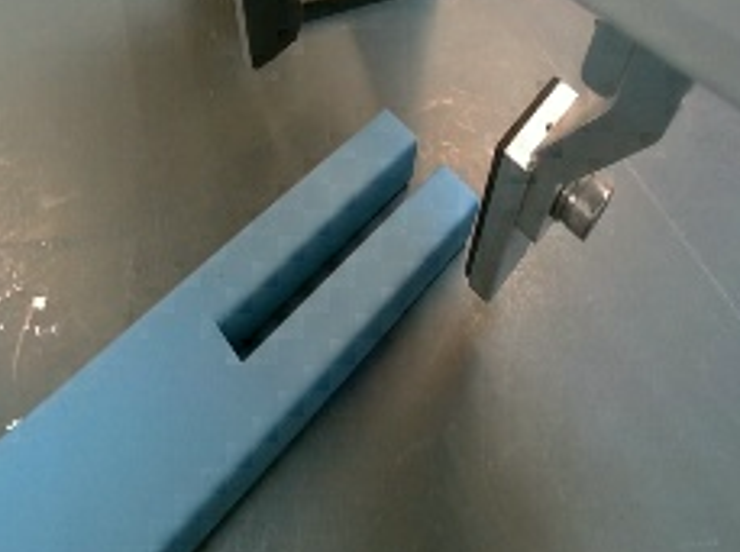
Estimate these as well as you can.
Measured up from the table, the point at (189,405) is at 1.5 cm.
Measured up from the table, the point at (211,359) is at 1.5 cm.
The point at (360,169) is 1.5 cm above the table.
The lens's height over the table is 12.6 cm.
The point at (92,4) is 0.0 cm above the table.
